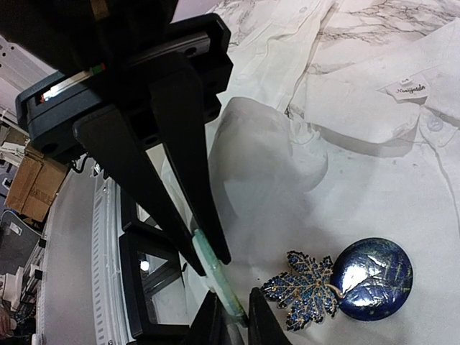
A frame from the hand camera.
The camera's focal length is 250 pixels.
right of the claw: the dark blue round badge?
yes
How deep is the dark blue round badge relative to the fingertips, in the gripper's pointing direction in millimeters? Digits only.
9
